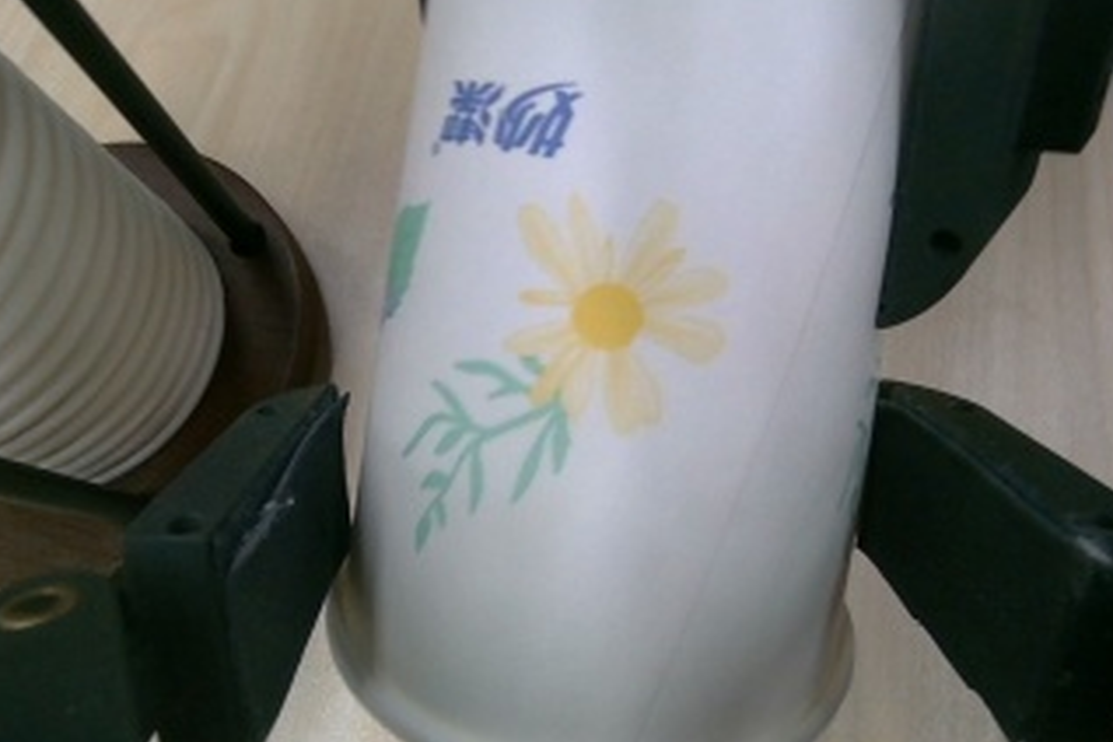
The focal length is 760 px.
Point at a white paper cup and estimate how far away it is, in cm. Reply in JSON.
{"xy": [589, 631], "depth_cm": 6.7}
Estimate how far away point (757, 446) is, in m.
0.067
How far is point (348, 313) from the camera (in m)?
0.180
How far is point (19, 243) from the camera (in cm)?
11.2
